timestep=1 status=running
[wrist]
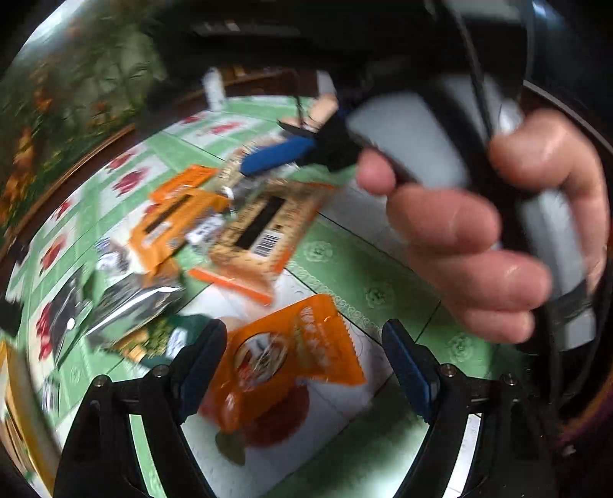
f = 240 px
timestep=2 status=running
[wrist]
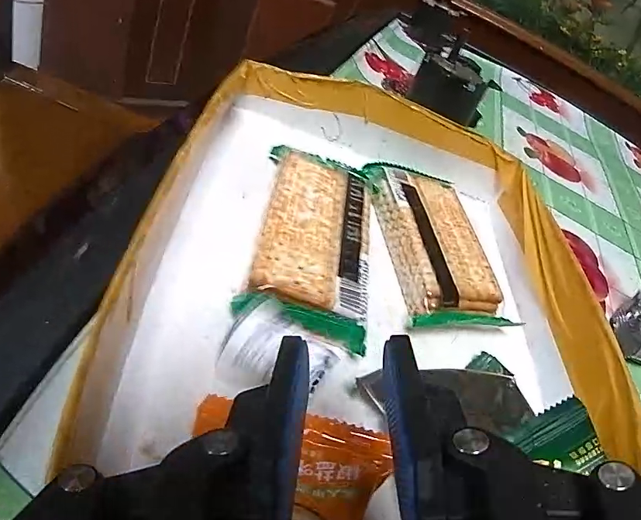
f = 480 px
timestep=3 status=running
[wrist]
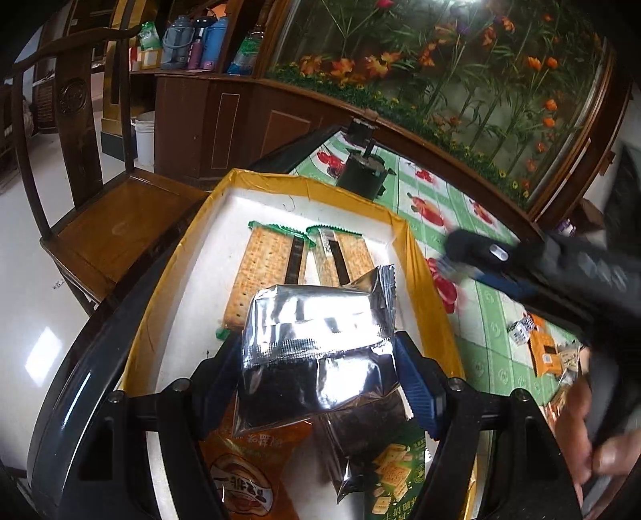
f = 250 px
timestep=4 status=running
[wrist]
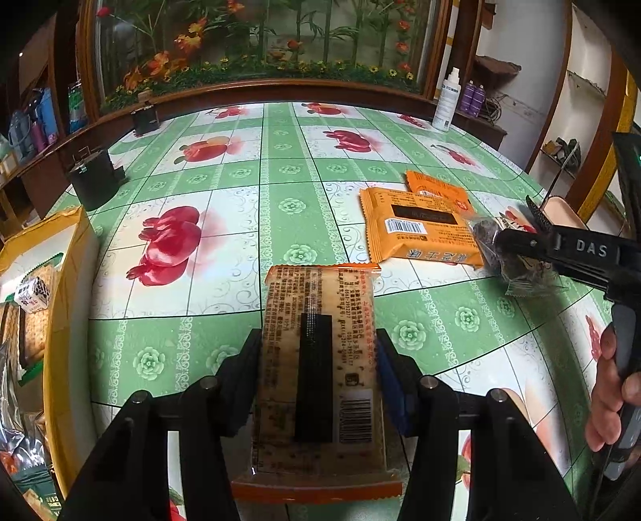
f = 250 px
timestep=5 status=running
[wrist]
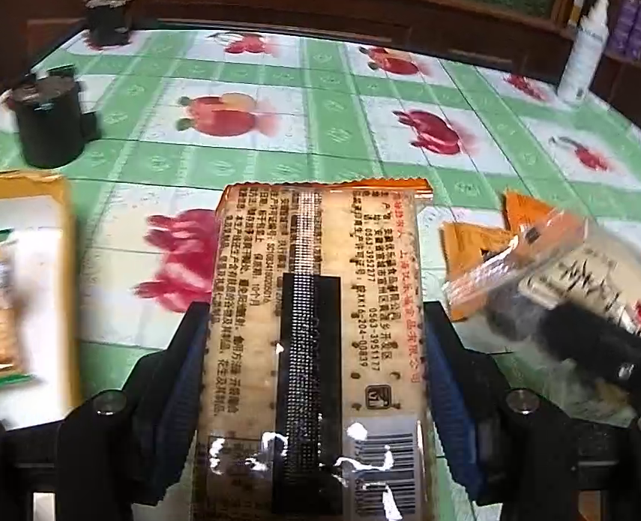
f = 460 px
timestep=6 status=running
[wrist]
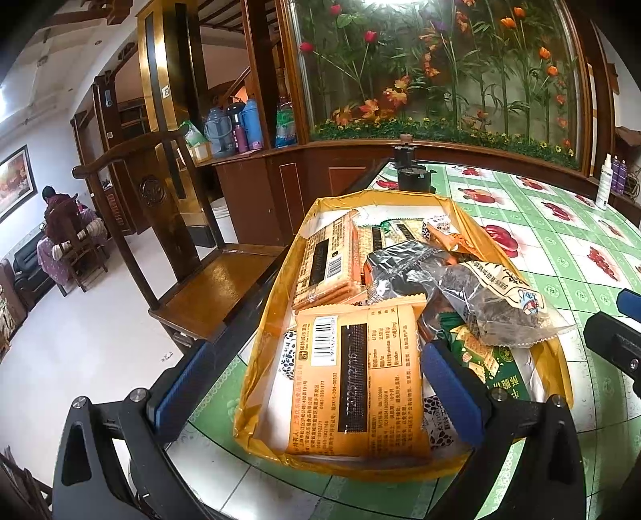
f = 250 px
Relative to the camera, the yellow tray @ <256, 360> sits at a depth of 5.3 inches.
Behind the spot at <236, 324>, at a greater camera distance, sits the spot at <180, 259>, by 20.8 inches.
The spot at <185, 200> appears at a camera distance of 73.4 inches.
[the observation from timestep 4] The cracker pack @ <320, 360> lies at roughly 4.0 inches from the camera.
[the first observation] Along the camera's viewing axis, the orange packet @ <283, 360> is 4.9 inches out.
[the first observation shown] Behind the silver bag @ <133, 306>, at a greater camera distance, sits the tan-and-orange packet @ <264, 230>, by 1.8 inches.
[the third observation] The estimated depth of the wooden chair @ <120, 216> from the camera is 19.2 inches.
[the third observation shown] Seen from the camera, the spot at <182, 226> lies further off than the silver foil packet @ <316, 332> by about 4.1 inches.
